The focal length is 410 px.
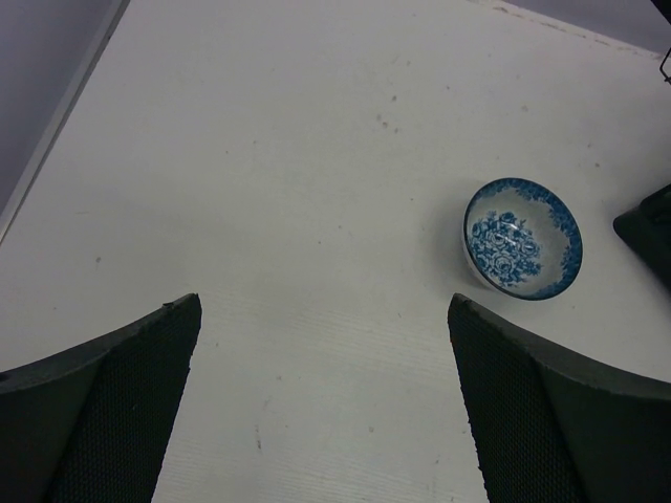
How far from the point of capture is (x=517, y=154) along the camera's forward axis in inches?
18.21

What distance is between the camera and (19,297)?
0.339 m

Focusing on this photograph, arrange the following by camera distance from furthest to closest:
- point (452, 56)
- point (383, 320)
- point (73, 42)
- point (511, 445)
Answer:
1. point (452, 56)
2. point (73, 42)
3. point (383, 320)
4. point (511, 445)

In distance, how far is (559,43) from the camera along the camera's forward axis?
0.523 metres

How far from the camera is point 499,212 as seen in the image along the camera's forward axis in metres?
0.414

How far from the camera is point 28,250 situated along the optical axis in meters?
0.350

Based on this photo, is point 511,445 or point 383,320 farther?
point 383,320

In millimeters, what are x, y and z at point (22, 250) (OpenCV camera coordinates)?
(-277, -3, 350)

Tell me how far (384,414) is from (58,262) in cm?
31.4

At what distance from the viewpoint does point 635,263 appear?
1.466 feet

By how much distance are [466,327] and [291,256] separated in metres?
0.276

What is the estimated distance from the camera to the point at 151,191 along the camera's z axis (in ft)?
1.254

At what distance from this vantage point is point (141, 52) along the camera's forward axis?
422mm

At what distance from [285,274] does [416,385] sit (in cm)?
15.7

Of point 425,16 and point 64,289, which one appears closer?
point 64,289

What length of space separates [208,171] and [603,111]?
477 mm

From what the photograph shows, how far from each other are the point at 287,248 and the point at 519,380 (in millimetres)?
312

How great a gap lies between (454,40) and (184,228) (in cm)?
38.9

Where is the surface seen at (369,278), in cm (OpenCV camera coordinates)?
(2.6, 2.2, 39.3)

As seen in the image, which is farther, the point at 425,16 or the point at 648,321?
the point at 425,16

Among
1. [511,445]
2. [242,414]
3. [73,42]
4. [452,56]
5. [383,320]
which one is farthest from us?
[452,56]

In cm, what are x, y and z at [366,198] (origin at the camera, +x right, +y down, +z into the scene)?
(2.5, -5.7, 41.6)

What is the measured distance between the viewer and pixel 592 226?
0.451 metres
